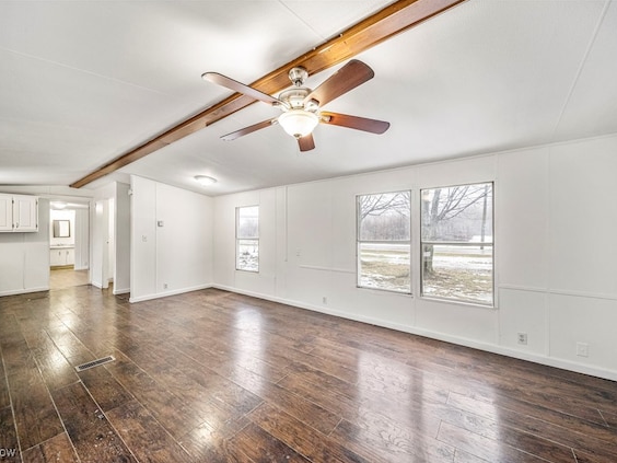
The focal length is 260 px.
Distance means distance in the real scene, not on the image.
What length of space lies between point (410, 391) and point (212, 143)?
3.64 meters

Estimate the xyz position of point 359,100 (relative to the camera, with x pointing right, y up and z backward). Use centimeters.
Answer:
(44, 113, -228)

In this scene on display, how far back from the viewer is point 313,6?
56.3 inches

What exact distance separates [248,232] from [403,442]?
4943 millimetres

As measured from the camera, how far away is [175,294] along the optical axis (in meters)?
5.94

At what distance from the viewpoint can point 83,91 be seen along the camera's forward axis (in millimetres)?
2144

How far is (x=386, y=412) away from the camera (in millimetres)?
2119

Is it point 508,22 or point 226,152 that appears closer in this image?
point 508,22

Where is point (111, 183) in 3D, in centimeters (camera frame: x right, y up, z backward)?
(-474, 115, -629)

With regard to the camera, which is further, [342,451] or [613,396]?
[613,396]

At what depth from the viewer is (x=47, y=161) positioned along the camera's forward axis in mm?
4054

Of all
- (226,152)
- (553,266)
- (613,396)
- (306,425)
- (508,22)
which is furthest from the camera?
(226,152)

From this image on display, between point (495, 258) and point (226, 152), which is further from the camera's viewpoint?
point (226, 152)

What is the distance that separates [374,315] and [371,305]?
156 mm

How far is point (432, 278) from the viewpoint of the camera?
12.0ft

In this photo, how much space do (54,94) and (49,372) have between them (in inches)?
105

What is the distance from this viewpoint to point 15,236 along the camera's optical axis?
5971 mm

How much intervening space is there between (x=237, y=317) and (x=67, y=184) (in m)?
5.64

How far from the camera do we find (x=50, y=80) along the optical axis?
1.96m

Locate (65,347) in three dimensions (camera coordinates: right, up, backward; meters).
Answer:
(-3.03, -1.44, -3.24)

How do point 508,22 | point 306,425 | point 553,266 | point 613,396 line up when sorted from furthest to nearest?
point 553,266 > point 613,396 > point 306,425 > point 508,22

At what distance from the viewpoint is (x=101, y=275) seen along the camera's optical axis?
22.0ft

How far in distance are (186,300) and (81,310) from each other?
69.3 inches
